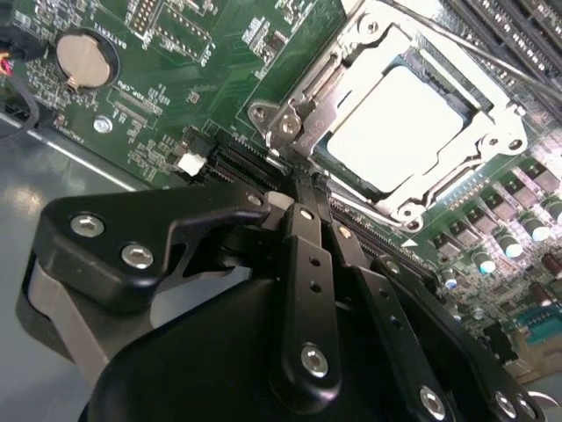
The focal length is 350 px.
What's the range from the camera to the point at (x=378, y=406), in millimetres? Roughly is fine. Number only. 68
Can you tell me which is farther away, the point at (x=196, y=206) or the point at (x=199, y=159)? point at (x=199, y=159)
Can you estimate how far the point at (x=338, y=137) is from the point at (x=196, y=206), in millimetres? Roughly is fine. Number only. 72
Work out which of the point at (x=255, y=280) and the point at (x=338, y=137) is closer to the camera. point at (x=255, y=280)
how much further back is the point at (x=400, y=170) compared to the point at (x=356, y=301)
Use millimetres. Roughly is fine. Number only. 56
